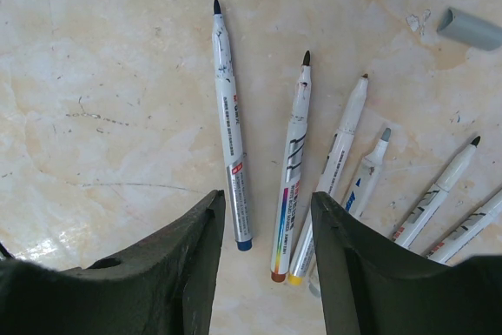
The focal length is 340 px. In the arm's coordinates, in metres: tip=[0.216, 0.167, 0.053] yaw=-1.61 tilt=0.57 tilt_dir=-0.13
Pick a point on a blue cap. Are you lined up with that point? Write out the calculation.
Blue cap: pixel (244, 245)
Spot straight below the gripper: (265, 160)
Error right in the picture ≈ -0.012 m
Error up in the picture ≈ -0.050 m
Picture right, in the arm's axes = (cos(yaw), sin(yaw)) = (cos(-1.61), sin(-1.61)) = (-0.039, -0.999)
Picture up, in the arm's axes = (-sin(yaw), cos(yaw)) = (0.999, -0.039)
Move = error right * picture right + error up * picture up = -0.012 * (-0.039, -0.999) + (-0.050) * (0.999, -0.039) = (-0.049, 0.014) m
Goal = tip + move = (0.216, 0.167) + (-0.049, 0.014) = (0.167, 0.181) m
Distance to move = sqrt((-0.049)^2 + 0.014^2) = 0.051 m
Lined up (within 0.02 m)? 0.051 >= 0.02, so no
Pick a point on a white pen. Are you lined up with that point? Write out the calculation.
White pen: pixel (227, 95)
Spot straight below the gripper: (265, 160)
Error right in the picture ≈ -0.019 m
Error up in the picture ≈ 0.037 m
Picture right, in the arm's axes = (cos(yaw), sin(yaw)) = (cos(-1.61), sin(-1.61)) = (-0.039, -0.999)
Picture up, in the arm's axes = (-sin(yaw), cos(yaw)) = (0.999, -0.039)
Move = error right * picture right + error up * picture up = -0.019 * (-0.039, -0.999) + 0.037 * (0.999, -0.039) = (0.038, 0.018) m
Goal = tip + move = (0.216, 0.167) + (0.038, 0.018) = (0.254, 0.185) m
Distance to move = sqrt(0.038^2 + 0.018^2) = 0.042 m
Lined up (within 0.02 m)? 0.042 >= 0.02, so no
